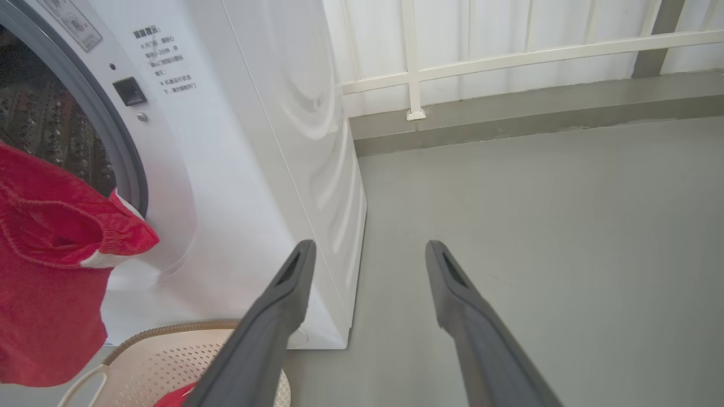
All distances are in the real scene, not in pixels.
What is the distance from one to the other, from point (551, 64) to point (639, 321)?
3.164ft

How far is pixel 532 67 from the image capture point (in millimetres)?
1025

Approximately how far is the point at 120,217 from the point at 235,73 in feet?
0.650

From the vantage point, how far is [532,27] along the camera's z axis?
894mm

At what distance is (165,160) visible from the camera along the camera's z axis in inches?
11.15

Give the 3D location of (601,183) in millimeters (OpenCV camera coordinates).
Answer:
(603, -50, 676)

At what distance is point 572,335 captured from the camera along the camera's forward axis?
42.8cm

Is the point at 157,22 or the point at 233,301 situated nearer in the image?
the point at 157,22

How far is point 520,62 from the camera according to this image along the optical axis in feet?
3.041

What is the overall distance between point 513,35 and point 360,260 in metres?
0.923

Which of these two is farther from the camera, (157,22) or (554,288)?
(554,288)

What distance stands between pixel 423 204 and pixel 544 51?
69.5 centimetres

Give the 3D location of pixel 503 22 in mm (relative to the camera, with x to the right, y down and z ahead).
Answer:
(475, -605, 903)

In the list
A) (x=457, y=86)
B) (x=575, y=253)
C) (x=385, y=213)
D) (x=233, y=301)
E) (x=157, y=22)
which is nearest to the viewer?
(x=157, y=22)

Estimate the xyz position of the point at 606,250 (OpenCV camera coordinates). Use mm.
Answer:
(485, 93, 532)

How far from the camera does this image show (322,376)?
0.465 meters

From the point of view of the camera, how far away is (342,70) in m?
1.004

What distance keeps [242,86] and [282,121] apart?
7.0 centimetres

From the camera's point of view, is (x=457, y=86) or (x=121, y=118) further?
(x=457, y=86)

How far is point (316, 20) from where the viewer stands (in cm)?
45.0

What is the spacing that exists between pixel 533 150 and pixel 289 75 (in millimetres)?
805

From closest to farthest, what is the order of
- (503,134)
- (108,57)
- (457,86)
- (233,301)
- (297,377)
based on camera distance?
(108,57), (233,301), (297,377), (503,134), (457,86)

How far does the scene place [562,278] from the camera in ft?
1.663
